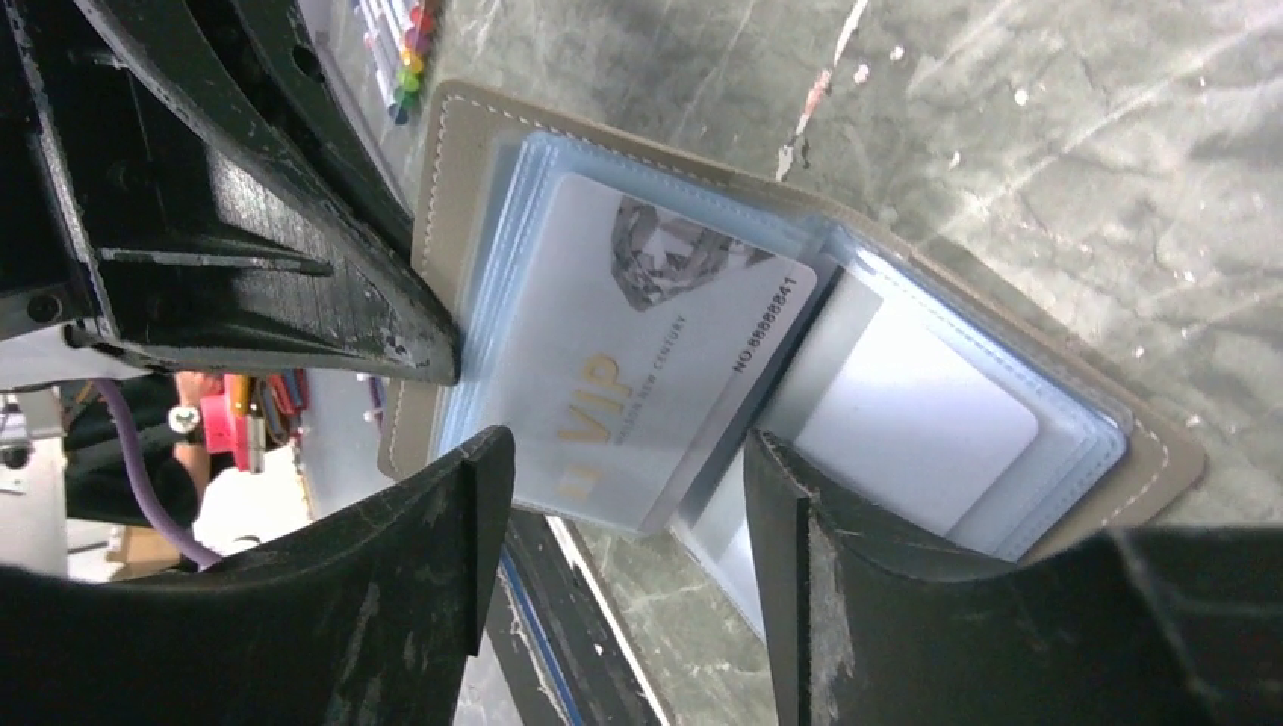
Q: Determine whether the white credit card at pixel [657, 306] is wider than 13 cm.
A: nope
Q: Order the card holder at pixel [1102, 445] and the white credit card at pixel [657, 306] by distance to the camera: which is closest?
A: That would be the card holder.
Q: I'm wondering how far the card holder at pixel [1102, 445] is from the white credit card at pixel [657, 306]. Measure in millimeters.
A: ~81 mm
